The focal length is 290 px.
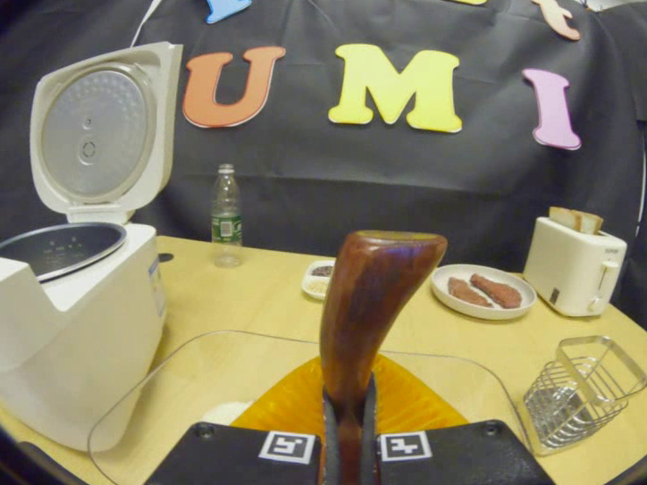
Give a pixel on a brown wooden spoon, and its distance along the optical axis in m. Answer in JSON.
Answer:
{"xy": [370, 299], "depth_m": 0.078}

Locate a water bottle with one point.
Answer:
(226, 214)

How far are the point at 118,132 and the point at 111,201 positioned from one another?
96mm

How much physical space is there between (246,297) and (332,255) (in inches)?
13.99

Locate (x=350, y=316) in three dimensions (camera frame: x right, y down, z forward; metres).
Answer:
(0.008, 0.024, 0.081)

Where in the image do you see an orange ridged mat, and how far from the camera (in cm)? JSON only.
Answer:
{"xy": [406, 402], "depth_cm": 8.9}

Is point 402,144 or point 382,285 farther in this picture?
point 402,144

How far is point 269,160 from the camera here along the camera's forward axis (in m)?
0.728

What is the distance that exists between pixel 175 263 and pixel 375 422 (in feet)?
1.950

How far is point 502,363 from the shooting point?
0.276 m

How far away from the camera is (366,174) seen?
2.341 ft

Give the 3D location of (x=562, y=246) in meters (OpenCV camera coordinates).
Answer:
(0.443, 0.010, 0.395)

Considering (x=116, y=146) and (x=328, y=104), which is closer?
(x=116, y=146)

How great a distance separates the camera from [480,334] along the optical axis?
0.349m

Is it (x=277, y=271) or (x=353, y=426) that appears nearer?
(x=353, y=426)

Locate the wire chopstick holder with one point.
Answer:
[580, 388]

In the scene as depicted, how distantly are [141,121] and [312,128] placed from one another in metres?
0.535

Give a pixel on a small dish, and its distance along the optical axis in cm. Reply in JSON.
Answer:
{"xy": [318, 277], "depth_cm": 52.1}

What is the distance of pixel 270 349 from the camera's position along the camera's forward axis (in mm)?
316

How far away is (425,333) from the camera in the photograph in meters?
0.359

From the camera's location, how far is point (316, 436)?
0.220 feet

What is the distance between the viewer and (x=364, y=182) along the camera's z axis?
717mm

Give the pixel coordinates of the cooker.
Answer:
(57, 326)
